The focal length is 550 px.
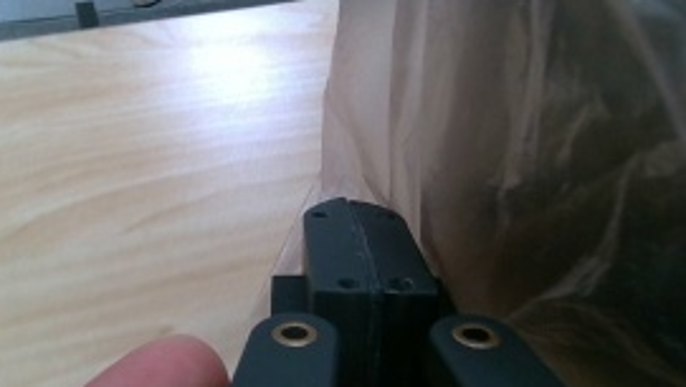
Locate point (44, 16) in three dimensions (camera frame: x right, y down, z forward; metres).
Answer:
(-0.768, -0.456, 1.370)

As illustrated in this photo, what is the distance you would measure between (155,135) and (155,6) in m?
1.36

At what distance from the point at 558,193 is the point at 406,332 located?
42mm

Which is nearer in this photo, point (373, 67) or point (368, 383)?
point (368, 383)

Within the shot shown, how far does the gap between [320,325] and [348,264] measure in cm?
1.7

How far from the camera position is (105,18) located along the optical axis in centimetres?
138.7

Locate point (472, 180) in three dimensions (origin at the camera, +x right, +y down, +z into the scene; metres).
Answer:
(0.028, -0.003, 0.124)

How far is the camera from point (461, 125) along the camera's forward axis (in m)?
0.12

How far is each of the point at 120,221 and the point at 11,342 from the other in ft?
0.19

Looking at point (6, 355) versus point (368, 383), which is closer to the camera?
point (368, 383)

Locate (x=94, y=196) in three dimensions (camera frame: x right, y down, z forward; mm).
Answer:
(-102, 1, 218)

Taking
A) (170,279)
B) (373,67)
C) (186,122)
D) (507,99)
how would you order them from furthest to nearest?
1. (186,122)
2. (170,279)
3. (373,67)
4. (507,99)

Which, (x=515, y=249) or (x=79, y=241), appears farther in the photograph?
(x=79, y=241)

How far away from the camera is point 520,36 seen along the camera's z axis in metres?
0.11

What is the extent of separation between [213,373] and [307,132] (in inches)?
7.43

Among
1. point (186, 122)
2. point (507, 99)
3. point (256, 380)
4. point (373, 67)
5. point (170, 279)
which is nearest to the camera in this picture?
point (256, 380)

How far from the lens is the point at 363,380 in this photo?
0.270ft

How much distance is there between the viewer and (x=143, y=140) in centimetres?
24.2

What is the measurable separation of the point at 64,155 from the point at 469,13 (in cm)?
18.7

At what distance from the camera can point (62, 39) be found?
28.4 centimetres

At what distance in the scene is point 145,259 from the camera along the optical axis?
0.660ft

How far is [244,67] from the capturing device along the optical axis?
284mm

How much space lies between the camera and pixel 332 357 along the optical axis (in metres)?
0.07
